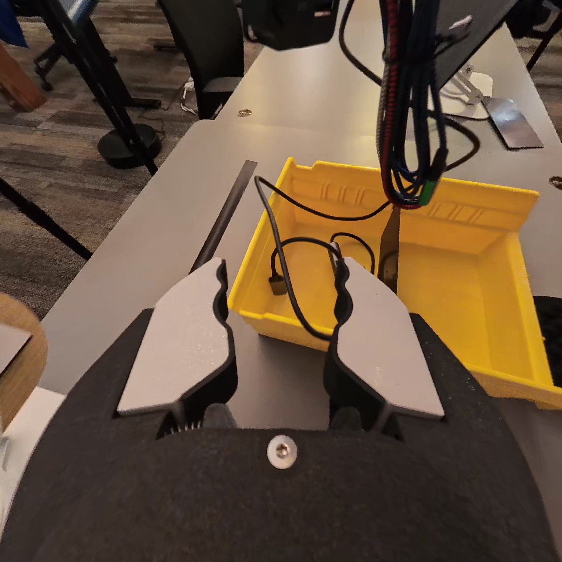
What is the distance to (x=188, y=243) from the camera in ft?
1.253

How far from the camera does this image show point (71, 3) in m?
0.445

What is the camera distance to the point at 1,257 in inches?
51.21

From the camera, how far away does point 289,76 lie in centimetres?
69.5

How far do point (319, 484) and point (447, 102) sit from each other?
0.821 metres

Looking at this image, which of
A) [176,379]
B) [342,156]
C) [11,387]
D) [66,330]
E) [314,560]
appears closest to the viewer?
[314,560]

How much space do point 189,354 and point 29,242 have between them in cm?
182.6

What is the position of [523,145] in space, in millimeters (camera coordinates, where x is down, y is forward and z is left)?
(-283, 502, -503)

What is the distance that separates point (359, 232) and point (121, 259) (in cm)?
35.4

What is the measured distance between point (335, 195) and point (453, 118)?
0.483 meters

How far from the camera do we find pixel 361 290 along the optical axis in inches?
3.96

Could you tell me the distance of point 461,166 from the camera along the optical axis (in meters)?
0.436

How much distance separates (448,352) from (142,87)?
2.901m

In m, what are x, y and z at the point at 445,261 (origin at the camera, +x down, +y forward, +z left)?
(-0.029, 0.341, -0.227)

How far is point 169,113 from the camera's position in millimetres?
1893

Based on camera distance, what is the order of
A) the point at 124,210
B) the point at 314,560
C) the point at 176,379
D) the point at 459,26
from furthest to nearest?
the point at 124,210 → the point at 459,26 → the point at 176,379 → the point at 314,560

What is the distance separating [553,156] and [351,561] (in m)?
0.680

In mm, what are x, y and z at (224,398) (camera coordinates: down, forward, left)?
(34, 75, 17)

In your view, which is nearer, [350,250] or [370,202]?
[370,202]

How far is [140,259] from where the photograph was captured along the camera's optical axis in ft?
1.221

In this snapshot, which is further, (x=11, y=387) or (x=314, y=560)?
(x=11, y=387)

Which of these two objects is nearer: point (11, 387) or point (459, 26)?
point (459, 26)

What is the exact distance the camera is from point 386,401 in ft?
0.206
